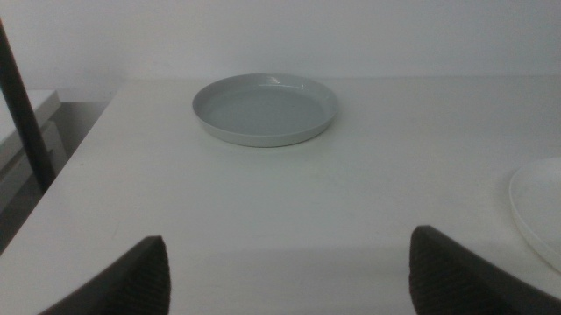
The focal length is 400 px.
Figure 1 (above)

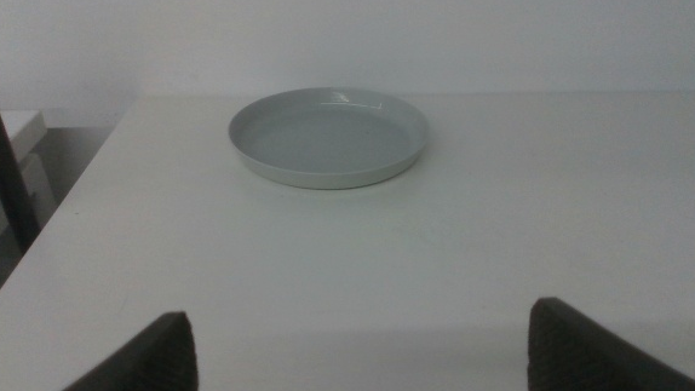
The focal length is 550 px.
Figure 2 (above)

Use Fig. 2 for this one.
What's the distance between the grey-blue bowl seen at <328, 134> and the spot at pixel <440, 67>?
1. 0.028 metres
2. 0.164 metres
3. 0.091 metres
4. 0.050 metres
2.
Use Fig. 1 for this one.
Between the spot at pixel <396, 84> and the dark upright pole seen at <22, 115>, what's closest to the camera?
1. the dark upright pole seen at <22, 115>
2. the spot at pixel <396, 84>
1.
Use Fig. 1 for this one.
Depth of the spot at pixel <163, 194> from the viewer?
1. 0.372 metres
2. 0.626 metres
1.
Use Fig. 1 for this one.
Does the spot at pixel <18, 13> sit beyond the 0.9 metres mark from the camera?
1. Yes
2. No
2.
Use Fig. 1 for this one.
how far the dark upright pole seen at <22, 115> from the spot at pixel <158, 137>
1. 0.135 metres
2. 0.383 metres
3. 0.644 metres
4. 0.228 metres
1.
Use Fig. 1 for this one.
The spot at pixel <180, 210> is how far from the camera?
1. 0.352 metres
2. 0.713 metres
1.
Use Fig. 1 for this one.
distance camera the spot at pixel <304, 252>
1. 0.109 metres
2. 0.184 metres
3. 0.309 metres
3.
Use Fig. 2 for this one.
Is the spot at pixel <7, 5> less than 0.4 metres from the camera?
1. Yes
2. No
2.
